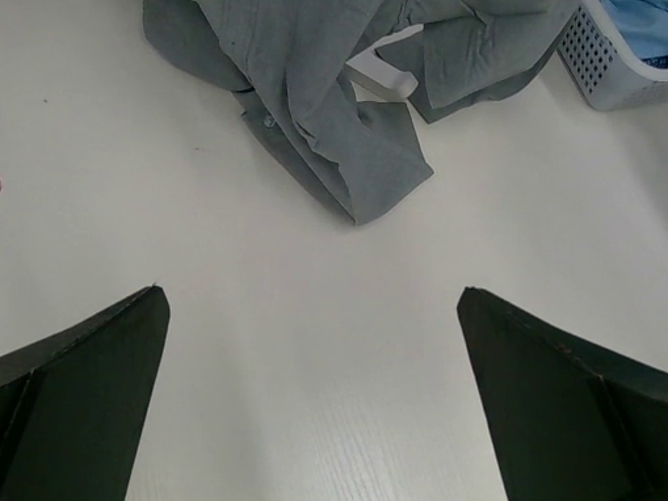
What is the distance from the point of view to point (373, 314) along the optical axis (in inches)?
18.18

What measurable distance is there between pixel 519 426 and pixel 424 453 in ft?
1.10

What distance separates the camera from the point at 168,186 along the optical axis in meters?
0.48

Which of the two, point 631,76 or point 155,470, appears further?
point 631,76

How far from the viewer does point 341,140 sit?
431 millimetres

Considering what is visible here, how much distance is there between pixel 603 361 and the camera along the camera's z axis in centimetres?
9.3

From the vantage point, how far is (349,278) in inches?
18.57

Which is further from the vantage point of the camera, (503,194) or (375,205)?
(503,194)

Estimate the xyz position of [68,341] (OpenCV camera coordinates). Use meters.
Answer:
(-0.053, 0.018, 0.100)

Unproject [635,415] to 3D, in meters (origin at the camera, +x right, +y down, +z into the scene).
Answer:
(0.042, 0.023, 0.071)

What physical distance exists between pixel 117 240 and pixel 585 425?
0.44 meters

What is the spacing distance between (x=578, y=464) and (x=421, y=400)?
36.3cm

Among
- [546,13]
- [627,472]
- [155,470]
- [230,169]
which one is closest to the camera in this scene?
[627,472]

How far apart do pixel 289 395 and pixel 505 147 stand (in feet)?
1.15

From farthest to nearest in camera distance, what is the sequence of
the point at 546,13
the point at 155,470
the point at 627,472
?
the point at 155,470, the point at 546,13, the point at 627,472

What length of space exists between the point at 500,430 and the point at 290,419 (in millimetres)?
315

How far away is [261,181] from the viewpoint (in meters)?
0.50

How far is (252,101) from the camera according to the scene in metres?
0.52

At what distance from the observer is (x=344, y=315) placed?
457mm

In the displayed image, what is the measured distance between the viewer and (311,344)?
0.44 m

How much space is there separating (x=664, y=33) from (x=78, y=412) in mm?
621

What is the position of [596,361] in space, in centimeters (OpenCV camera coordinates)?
(4.7, 2.0, 9.3)

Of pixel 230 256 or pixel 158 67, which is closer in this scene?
pixel 230 256
